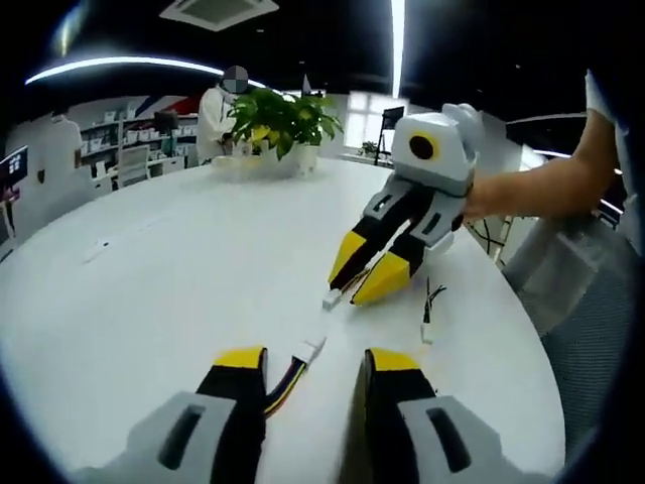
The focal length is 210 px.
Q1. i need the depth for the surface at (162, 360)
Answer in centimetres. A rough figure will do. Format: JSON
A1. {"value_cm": 10}

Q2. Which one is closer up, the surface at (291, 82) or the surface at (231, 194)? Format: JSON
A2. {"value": "surface at (231, 194)"}

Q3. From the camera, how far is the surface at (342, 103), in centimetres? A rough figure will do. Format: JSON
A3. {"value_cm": 490}

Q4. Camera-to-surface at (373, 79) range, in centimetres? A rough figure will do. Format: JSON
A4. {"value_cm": 372}

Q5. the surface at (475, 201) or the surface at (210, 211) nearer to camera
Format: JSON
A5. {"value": "surface at (475, 201)"}

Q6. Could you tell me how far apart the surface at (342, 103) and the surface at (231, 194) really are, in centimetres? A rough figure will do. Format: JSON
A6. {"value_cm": 604}

